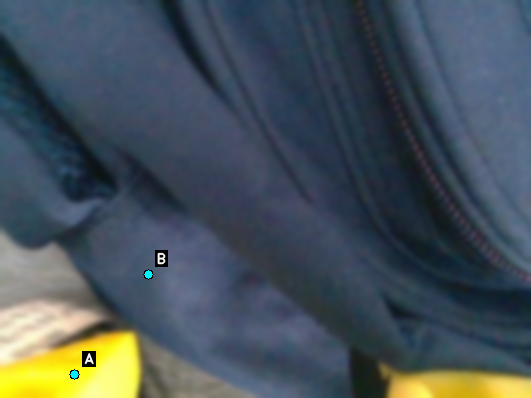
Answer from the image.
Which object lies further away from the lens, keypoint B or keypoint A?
keypoint B

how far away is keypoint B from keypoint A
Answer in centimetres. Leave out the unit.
3.2

